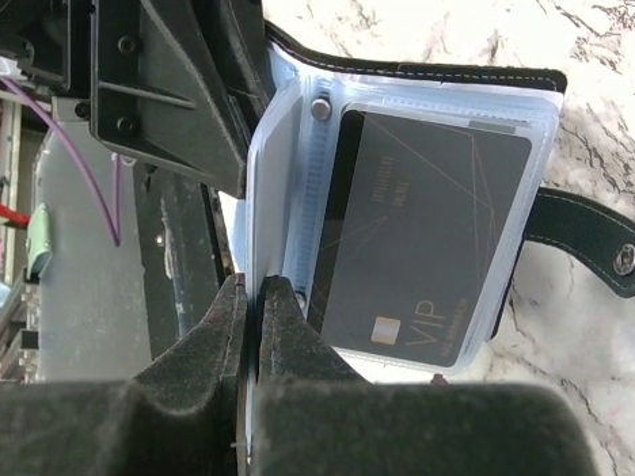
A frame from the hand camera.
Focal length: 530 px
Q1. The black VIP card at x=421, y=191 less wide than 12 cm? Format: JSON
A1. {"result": true}

